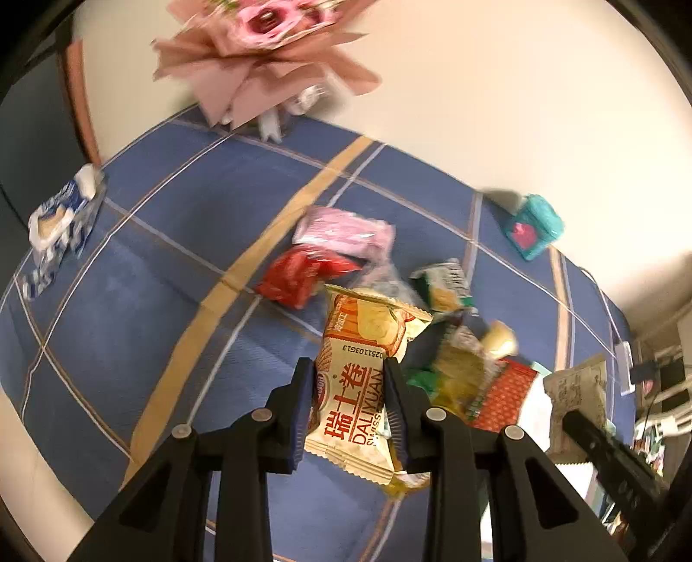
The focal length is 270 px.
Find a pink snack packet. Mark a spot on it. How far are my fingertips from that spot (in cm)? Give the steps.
Where the fingertips would meet: at (343, 366), depth: about 13.1 cm
Pink snack packet: at (340, 231), depth: about 26.8 cm
Ahead = object depth - fingertip depth = 26.8 - 13.1 = 13.7 cm
Right of the fingertips: about -0.4 cm
Down from the fingertips: about -10.3 cm
Distance = sqrt(ahead^2 + right^2 + down^2) = sqrt(13.7^2 + (-0.4)^2 + (-10.3)^2) = 17.1 cm
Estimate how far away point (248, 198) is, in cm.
30.4
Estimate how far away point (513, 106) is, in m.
0.28
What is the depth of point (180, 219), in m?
0.27
